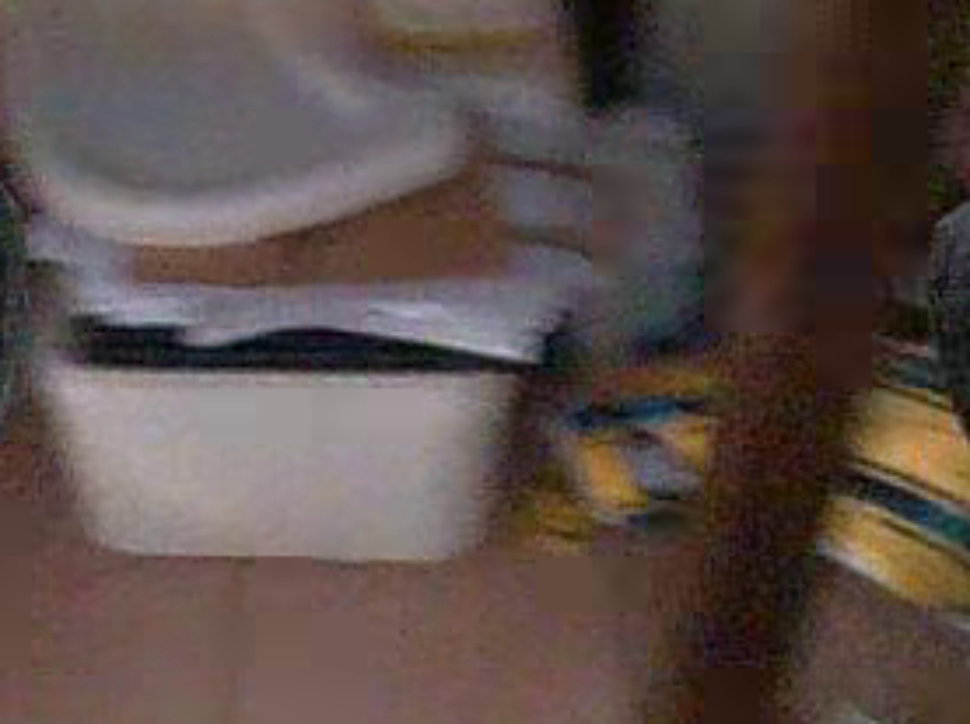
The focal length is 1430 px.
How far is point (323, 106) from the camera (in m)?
0.97
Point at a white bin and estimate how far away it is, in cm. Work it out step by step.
Location: (316, 463)
Edge pixels: (60, 450), (494, 471)
Size in pixels = √((494 − 60)² + (471 − 450)²) = 435 px
Actual size ≈ 29.1 cm
Distance from the camera = focal length × actual size ÷ size in pixels = 1430 × 29.1 ÷ 435 = 95.7 cm
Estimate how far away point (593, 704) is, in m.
0.93
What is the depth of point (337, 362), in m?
0.89
